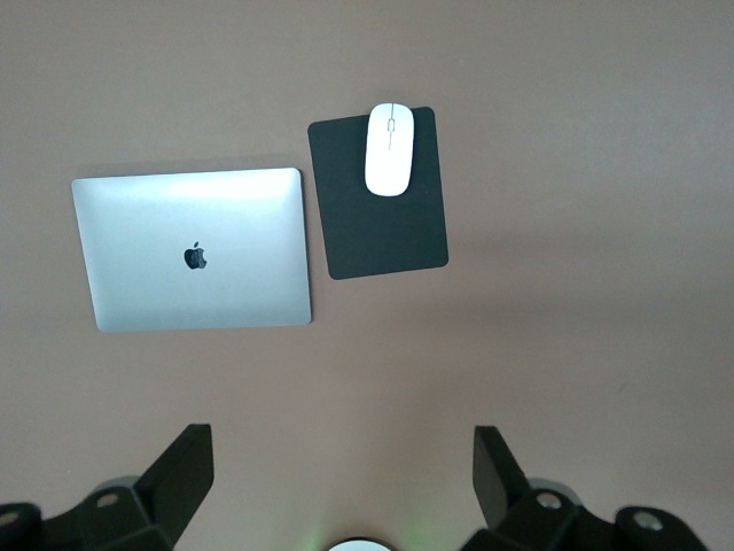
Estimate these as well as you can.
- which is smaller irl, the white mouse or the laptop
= white mouse
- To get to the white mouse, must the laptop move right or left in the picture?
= right
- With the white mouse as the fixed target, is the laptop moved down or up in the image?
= up
